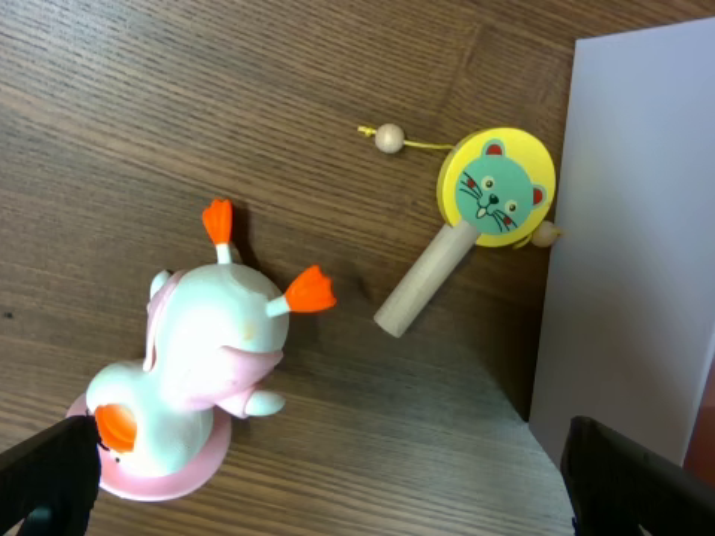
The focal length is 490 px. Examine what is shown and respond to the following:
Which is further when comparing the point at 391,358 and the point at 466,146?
the point at 391,358

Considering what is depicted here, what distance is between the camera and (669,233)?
0.486ft

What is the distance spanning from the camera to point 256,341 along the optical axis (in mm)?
176

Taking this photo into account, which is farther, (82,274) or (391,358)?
(391,358)

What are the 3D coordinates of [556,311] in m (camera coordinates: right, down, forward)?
(0.091, 0.020, 0.226)

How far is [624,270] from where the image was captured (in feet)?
0.557

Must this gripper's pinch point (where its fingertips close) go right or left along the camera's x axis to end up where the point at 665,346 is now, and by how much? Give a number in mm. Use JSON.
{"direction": "right", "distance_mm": 98}

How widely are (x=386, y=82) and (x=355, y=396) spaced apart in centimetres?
14.7

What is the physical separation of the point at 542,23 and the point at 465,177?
67 millimetres

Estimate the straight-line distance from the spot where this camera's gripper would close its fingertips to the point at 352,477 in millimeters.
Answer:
183

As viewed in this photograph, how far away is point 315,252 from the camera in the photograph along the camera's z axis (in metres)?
0.214

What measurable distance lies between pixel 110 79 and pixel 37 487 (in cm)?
15.6

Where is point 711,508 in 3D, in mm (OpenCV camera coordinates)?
(44, 30, 62)

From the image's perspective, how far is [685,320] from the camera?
0.466ft

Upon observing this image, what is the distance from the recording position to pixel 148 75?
0.591 feet

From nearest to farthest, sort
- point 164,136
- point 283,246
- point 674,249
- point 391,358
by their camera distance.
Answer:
point 674,249 < point 164,136 < point 283,246 < point 391,358

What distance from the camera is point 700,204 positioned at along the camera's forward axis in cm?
13.5

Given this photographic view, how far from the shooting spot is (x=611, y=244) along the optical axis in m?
0.177

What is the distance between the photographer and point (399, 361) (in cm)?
23.9

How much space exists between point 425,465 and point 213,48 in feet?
0.745

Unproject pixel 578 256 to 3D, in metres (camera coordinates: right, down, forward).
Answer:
(0.090, -0.005, 0.202)

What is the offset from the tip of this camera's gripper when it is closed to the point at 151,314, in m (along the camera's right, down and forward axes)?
(-0.073, -0.016, 0.086)

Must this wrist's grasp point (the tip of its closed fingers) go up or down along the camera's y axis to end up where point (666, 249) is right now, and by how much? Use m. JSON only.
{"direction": "up", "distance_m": 0.040}

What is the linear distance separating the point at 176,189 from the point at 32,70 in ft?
0.219

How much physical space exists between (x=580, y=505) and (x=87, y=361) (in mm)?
209

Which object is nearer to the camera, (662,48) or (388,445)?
(662,48)

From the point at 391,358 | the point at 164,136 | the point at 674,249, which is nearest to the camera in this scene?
the point at 674,249
